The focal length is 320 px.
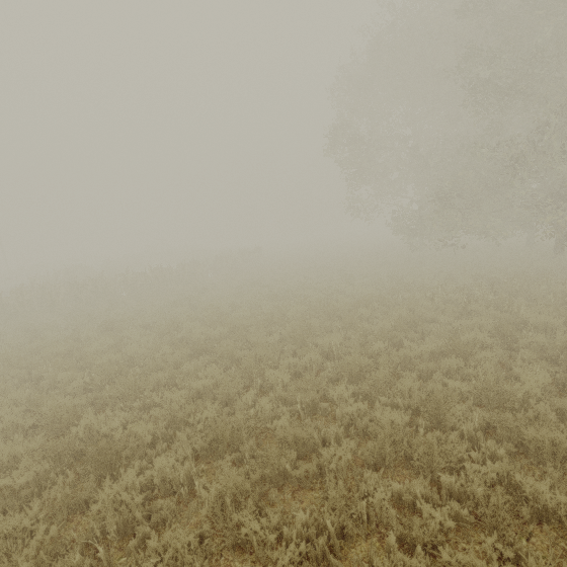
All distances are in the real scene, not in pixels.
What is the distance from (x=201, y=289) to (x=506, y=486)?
16108 millimetres

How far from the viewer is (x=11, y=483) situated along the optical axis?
14.5 ft

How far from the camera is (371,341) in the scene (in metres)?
8.62

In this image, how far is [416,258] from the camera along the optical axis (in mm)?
23226

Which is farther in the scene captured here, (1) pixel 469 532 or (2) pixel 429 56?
(2) pixel 429 56

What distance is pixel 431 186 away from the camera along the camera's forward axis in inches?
888

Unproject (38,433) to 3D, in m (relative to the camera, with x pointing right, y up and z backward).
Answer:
(-4.58, -2.82, -5.96)

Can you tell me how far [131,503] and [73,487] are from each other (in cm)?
135

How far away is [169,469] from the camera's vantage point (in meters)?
4.73

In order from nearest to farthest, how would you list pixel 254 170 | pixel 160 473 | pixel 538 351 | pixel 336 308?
pixel 160 473
pixel 538 351
pixel 336 308
pixel 254 170

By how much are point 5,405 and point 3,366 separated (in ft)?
10.7

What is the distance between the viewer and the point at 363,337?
9.01 m

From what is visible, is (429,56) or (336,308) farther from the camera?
(429,56)

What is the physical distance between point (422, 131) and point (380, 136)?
303cm

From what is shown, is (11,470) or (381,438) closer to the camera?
(381,438)

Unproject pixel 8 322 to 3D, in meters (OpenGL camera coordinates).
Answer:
(-13.42, -1.91, -15.56)

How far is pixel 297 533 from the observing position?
360 cm

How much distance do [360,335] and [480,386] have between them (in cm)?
336

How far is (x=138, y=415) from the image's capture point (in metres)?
6.40

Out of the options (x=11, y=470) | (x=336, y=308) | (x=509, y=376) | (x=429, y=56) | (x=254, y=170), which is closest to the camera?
(x=11, y=470)

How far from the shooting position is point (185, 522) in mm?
3861
